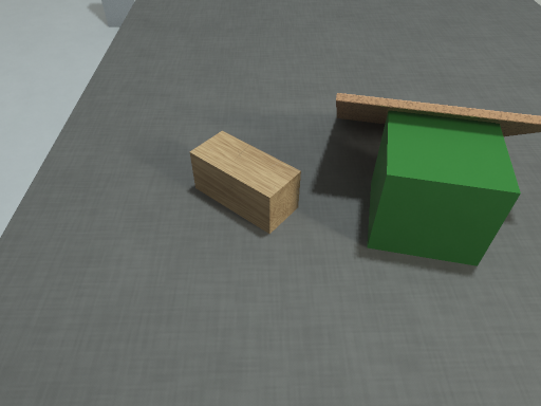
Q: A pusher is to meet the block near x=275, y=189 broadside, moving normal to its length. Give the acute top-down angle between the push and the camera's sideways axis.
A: about 51°
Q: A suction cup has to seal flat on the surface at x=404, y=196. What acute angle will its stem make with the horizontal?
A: about 0°
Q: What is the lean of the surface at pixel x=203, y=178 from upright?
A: about 0°
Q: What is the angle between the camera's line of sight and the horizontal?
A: about 45°
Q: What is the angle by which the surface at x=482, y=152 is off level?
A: about 0°
